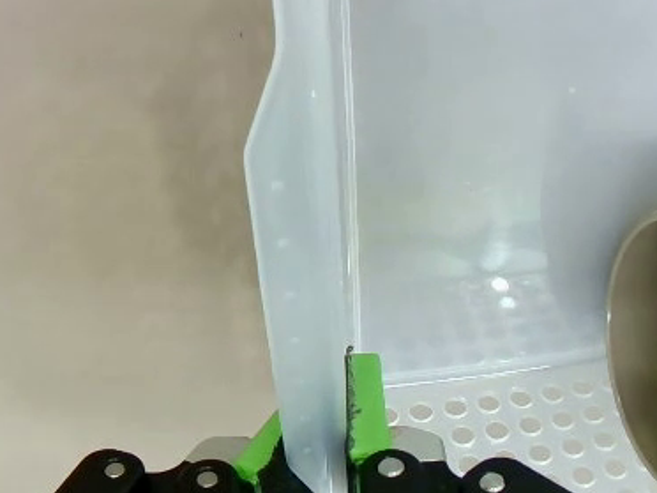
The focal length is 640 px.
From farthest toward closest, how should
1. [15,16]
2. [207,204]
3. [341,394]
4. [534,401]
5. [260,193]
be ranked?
[534,401] > [207,204] > [15,16] > [341,394] > [260,193]

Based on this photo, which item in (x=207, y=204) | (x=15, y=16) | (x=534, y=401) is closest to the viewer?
(x=15, y=16)

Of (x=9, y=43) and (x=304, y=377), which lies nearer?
(x=304, y=377)

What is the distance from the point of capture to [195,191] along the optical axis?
18.0 cm

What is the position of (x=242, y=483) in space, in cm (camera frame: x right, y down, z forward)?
(-1.5, 4.2, 10.8)

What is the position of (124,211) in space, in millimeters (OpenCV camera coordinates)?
(-61, -10, 184)

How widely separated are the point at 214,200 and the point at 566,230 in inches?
4.29

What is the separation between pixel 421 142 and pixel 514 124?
1.07 inches

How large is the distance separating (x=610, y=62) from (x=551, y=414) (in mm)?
123

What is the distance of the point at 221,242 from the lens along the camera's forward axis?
7.50 inches

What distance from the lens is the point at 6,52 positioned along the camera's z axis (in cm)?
15.4

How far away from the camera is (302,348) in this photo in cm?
10.7

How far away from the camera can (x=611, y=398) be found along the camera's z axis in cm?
21.8

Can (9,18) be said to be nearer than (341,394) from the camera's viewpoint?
No

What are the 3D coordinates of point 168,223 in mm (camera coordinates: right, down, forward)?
(-48, -7, 186)

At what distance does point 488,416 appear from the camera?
218 millimetres

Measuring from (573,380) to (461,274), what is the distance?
68mm

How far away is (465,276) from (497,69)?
0.068m

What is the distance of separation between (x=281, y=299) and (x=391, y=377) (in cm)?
13.2

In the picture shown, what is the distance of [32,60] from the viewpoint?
0.156 meters

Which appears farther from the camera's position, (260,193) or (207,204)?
(207,204)

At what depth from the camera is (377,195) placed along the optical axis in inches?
7.30

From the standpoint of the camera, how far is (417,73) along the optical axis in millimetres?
162
